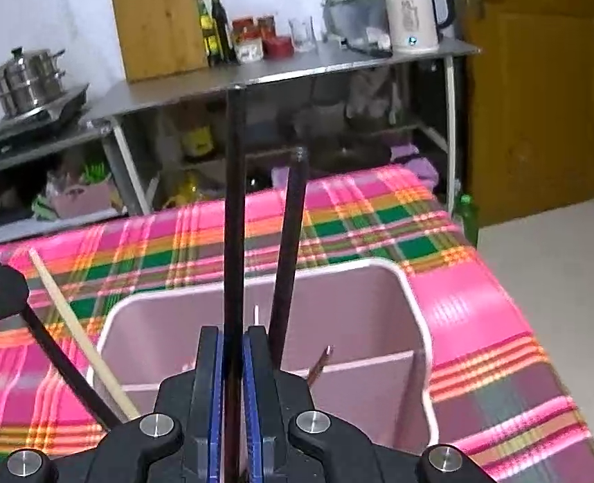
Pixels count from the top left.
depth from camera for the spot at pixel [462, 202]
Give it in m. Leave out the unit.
1.36
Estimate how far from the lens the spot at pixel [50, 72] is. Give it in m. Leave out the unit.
1.15
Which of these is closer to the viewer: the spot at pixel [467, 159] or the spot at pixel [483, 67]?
spot at pixel [483, 67]
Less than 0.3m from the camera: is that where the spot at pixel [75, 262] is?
No.
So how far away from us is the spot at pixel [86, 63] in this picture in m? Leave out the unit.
1.40
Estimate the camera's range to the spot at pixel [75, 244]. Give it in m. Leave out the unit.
0.55
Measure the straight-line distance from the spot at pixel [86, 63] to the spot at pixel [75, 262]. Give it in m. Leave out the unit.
1.25
